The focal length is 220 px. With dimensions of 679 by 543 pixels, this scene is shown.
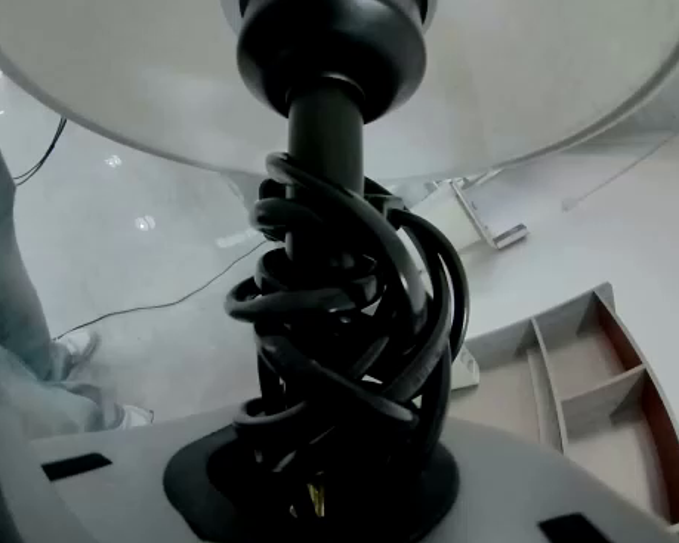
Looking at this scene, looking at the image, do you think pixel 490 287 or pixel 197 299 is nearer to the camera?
pixel 197 299

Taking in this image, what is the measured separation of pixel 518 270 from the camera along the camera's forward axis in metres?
1.044

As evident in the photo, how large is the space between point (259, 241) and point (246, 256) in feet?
0.342

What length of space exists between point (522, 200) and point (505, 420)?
204.4 cm

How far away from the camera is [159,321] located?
2.480 ft

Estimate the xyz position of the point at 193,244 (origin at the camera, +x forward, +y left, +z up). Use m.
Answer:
(1.002, 0.742, 0.139)

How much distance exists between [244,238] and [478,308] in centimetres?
123.9

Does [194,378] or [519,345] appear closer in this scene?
[519,345]

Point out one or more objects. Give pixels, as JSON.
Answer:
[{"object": "cord-wrapped stem", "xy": [340, 330]}]

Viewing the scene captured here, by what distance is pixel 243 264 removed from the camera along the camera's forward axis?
108.2 centimetres

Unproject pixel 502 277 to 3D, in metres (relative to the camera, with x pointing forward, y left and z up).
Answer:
(1.099, -0.904, -0.030)

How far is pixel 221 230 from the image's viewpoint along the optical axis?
1.068 meters

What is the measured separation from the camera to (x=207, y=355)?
85.2cm

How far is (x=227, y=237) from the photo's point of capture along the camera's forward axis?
42.14 inches

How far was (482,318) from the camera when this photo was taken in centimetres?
94.7

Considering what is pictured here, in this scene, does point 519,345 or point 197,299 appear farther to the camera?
point 197,299

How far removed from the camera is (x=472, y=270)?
140.1cm

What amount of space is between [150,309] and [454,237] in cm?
154.4
